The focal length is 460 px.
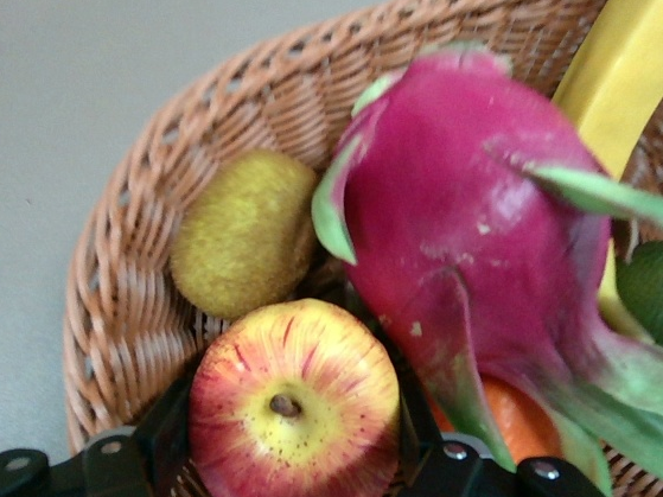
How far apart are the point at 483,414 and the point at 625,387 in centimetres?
4.0

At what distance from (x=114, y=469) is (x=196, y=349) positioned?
9.7cm

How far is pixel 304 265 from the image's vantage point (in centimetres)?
17.6

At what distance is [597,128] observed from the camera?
0.204 meters

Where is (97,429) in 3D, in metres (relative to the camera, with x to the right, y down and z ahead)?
(-0.073, 0.057, 0.142)

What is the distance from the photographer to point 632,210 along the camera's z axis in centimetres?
11.3

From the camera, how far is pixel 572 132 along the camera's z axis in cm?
13.3

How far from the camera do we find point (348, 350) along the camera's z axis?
13.7 centimetres

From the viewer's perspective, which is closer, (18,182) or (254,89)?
(254,89)

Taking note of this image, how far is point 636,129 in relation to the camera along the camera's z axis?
0.208m

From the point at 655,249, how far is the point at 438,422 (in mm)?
144

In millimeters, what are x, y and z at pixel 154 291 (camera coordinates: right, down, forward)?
(-66, 16, 171)

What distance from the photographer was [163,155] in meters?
0.159

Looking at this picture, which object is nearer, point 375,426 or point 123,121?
point 375,426

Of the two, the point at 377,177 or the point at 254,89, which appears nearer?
the point at 377,177

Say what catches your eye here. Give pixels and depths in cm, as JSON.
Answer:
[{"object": "apple", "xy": [294, 413], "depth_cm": 13.7}]

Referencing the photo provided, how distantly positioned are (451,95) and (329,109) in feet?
0.253

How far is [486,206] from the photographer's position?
0.417 ft
